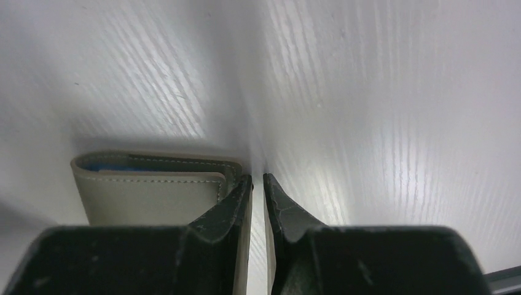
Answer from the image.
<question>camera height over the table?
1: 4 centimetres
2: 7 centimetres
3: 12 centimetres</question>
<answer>3: 12 centimetres</answer>
